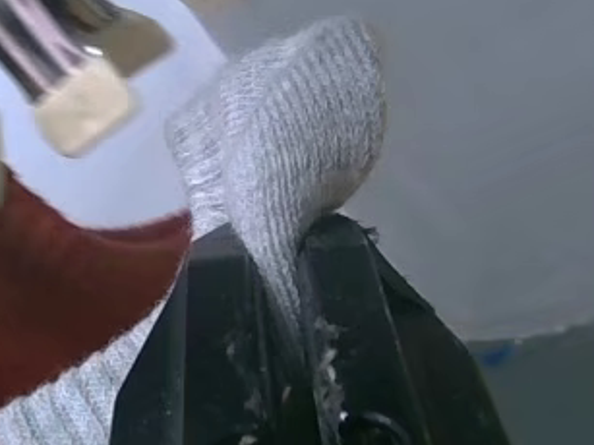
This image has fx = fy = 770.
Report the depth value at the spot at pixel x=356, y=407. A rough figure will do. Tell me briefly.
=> Depth: 0.07 m.
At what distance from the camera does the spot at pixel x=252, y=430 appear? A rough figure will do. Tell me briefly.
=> Roughly 0.07 m.
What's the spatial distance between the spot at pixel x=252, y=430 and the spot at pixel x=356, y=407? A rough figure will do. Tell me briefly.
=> Best guess: 0.01 m.
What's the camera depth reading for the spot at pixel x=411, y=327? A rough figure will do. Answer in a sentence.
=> Its depth is about 0.08 m.
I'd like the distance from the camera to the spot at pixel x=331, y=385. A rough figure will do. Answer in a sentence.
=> I'd estimate 0.07 m.
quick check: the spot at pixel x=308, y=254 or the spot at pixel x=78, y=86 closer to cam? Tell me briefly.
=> The spot at pixel x=308, y=254, by the look of it.
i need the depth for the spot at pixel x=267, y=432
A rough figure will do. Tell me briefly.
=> 0.07 m.
